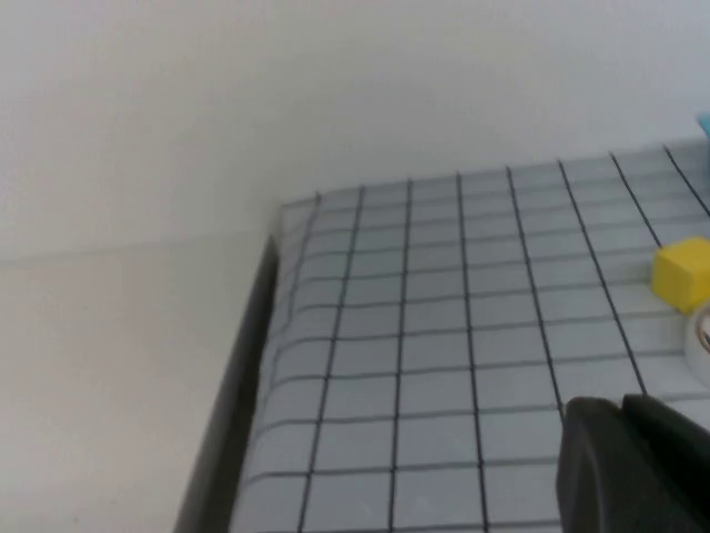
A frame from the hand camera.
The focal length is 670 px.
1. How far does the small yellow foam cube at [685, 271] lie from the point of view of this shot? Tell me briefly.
Approximately 17.8 inches.
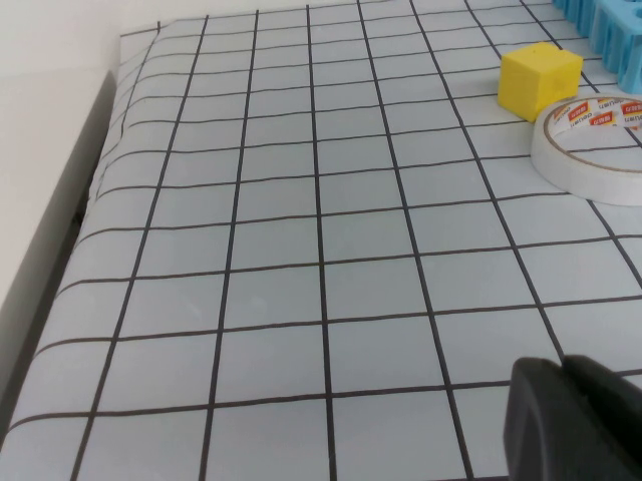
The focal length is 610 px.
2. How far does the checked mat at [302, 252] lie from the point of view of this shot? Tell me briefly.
Approximately 13.1 inches.
